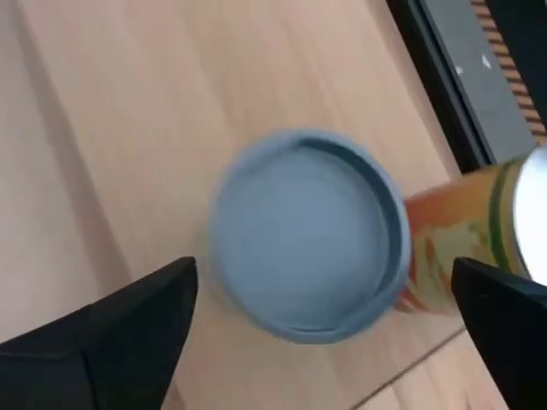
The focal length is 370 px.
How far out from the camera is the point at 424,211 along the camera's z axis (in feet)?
0.534

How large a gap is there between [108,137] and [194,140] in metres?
0.041

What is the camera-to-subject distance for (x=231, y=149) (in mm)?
201

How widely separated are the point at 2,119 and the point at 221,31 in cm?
13.3

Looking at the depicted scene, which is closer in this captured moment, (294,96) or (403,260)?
(403,260)

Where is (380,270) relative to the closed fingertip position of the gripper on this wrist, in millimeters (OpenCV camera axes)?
(21, 4, 20)

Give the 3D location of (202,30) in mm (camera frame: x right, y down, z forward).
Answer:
(-40, -99, 212)

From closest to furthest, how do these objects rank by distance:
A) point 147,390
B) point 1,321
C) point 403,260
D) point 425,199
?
point 147,390 → point 403,260 → point 425,199 → point 1,321

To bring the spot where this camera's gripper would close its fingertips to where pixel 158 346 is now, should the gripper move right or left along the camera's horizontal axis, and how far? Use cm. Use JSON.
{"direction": "left", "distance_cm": 4.3}

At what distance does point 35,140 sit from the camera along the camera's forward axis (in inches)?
8.60

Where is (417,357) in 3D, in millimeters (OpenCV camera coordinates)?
(83, 87, 205)

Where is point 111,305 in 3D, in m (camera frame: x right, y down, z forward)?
(-0.032, 0.020, 0.076)

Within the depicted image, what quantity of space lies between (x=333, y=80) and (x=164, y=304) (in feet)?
0.613

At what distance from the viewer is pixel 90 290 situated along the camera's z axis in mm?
209

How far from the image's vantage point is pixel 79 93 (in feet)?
0.611

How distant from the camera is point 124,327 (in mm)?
71

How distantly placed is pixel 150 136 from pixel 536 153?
170 mm

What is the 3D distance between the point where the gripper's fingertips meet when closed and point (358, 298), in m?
0.024

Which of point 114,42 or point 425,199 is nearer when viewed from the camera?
point 425,199

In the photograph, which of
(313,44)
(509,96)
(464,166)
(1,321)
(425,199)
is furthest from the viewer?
(509,96)

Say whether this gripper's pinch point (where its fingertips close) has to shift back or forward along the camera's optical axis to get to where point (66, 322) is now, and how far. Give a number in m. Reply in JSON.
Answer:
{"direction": "back", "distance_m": 0.040}

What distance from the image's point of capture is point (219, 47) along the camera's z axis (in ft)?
0.697

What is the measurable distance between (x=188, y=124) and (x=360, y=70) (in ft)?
0.388

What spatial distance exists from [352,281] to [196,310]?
0.283 ft

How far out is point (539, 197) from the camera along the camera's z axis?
12.4 cm

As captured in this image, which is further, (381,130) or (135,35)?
(381,130)

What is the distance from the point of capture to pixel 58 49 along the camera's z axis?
188 mm
